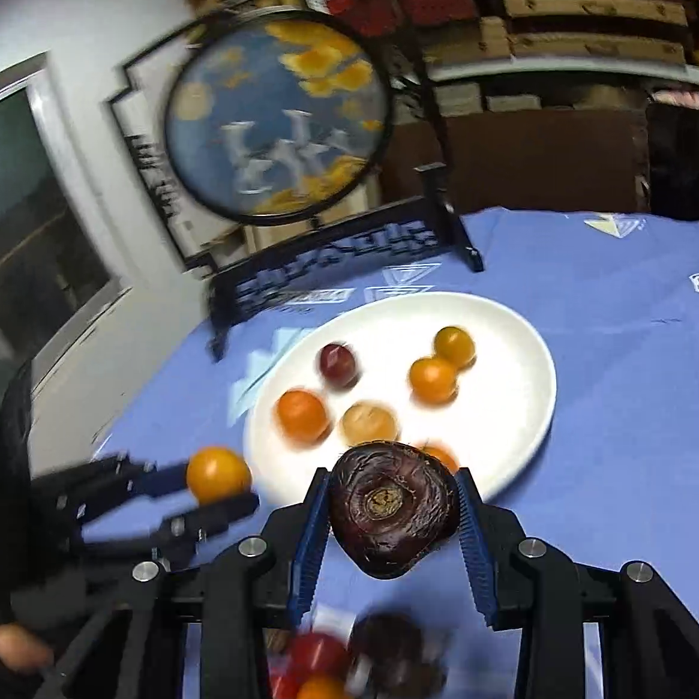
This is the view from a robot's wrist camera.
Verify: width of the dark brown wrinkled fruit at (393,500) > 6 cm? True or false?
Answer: false
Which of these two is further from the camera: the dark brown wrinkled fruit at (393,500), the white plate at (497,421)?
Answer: Looks like the white plate.
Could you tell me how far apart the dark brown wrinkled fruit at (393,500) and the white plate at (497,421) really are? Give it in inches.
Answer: I'd say 7.4 in.
